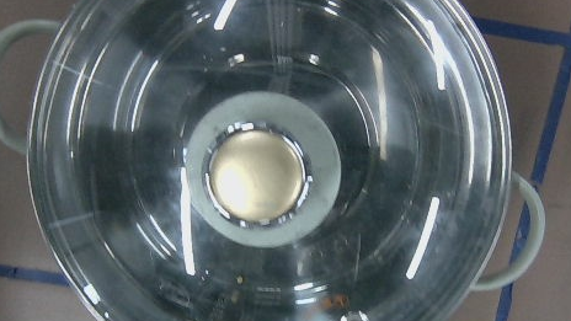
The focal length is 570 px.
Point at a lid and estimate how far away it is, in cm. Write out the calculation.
Position in the image: (398, 129)
Edges: (61, 266), (480, 33)
Span in the image = sqrt((480 - 61)**2 + (266 - 33)**2) = 479 px
Real span ~ 24.1 cm
Depth = focal length * real span / span in the image = 570 * 24.1 / 479 = 28.7 cm
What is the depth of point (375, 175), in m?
0.31
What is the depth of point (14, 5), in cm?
39.9
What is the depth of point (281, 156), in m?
0.23
